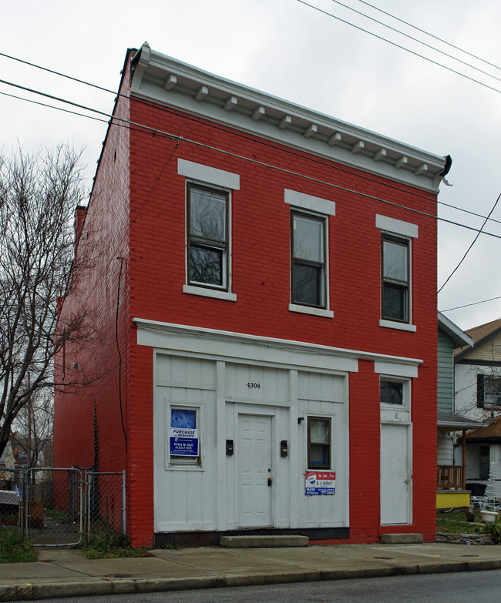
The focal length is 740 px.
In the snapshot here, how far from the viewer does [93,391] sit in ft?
52.7

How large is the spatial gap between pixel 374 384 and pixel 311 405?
5.71 ft

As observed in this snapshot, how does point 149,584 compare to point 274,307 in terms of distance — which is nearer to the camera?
point 149,584

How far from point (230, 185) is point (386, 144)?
417 cm

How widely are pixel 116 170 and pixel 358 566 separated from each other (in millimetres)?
8540

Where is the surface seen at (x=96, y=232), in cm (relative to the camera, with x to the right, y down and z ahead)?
(-331, -149, 1595)

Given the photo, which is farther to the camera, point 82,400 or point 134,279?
point 82,400

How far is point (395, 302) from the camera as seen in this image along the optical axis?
53.9ft

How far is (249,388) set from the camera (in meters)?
13.6

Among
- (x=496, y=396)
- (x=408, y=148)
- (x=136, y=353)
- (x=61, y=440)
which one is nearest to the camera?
(x=136, y=353)

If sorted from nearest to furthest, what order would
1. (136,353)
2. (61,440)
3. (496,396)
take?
(136,353) < (61,440) < (496,396)

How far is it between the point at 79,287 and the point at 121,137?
5.87 metres

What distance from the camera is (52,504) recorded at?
850 inches

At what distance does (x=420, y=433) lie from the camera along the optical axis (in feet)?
53.3

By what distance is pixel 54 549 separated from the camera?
37.6 ft

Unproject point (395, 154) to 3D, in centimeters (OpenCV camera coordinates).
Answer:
(317, -323, 1625)

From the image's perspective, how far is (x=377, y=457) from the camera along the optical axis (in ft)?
50.1

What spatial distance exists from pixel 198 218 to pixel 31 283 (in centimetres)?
374

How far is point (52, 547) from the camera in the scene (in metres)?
11.6

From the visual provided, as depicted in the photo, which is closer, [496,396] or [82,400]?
[82,400]

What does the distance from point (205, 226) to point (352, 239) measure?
3.61 m

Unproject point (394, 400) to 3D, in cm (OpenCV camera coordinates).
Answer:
(314, 217, 1619)

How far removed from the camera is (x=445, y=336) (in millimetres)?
28562
